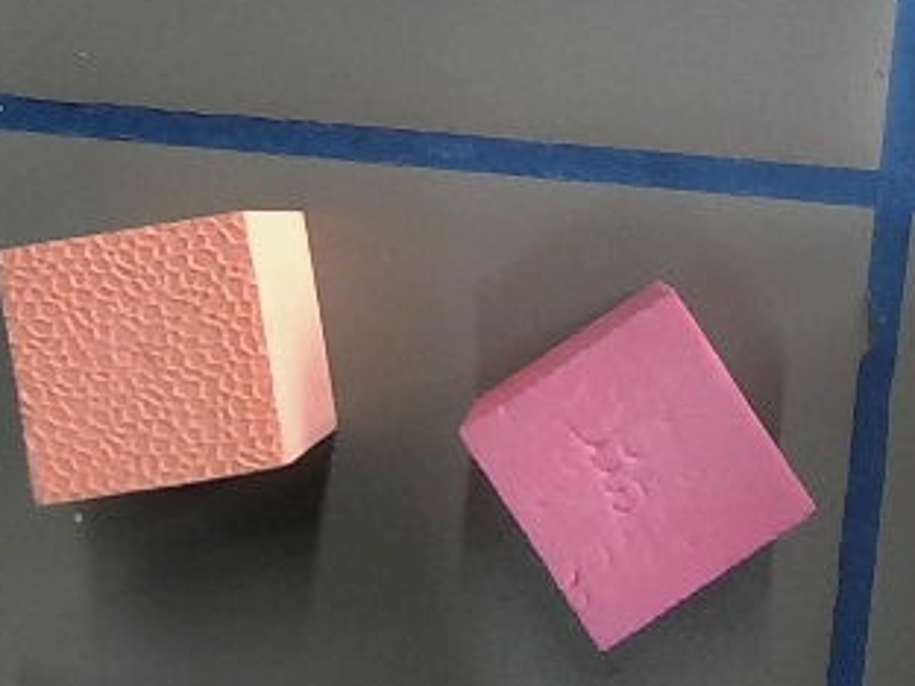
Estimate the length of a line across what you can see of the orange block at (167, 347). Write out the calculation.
True span ≈ 6.0 cm
Edges: (148, 228), (190, 485)
Apparent span = √((190 − 148)² + (485 − 228)²) = 260 px
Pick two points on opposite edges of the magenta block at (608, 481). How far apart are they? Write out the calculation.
True span ≈ 6.0 cm
Edges: (525, 537), (740, 394)
Apparent span = √((740 − 525)² + (537 − 394)²) = 258 px
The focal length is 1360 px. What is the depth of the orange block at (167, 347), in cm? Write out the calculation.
Distance from the camera = focal length × true span / apparent span = 1360 × 6.0 / 260 = 31.4 cm
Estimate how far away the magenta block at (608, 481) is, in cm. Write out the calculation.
Distance from the camera = focal length × true span / apparent span = 1360 × 6.0 / 258 = 31.6 cm
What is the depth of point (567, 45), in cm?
36.7
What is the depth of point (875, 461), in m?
0.369
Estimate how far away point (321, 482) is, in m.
0.372
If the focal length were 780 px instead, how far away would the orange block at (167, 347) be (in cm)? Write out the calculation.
Distance from the camera = focal length × true span / apparent span = 780 × 6.0 / 260 = 18.0 cm
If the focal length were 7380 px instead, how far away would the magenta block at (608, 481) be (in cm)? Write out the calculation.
Distance from the camera = focal length × true span / apparent span = 7380 × 6.0 / 258 = 171.6 cm
